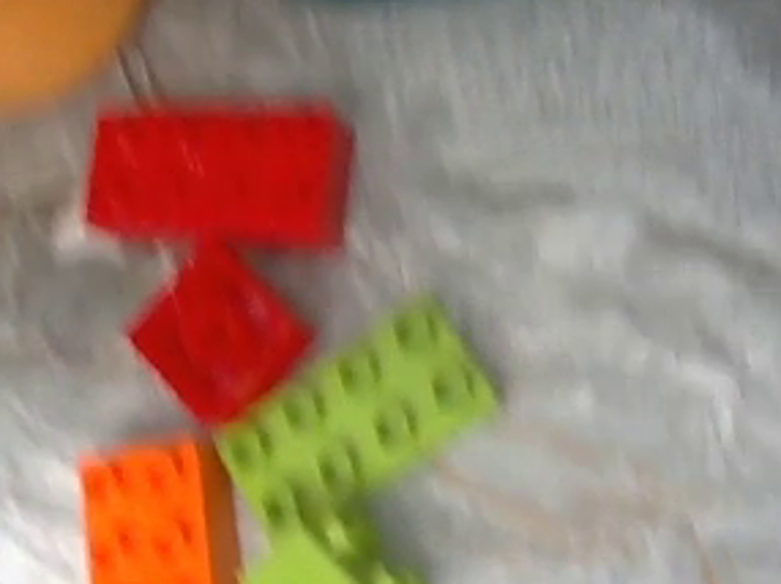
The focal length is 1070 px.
Looking through the camera, which side of the orange brick at x=159, y=508 does the small green brick at x=386, y=405 sit on, right or left?
(1) left (2) right
Answer:
2
If the aim is to nudge the small green brick at x=386, y=405 so it ends up nearer the orange brick at x=159, y=508, should the gripper contact the small green brick at x=386, y=405 on its left or right side from the camera's perspective?
(1) left (2) right
Answer:
2
If the image is covered over from the bottom upward, is the orange brick at x=159, y=508 hidden before the small green brick at x=386, y=405?
(1) no (2) yes
Answer:
2
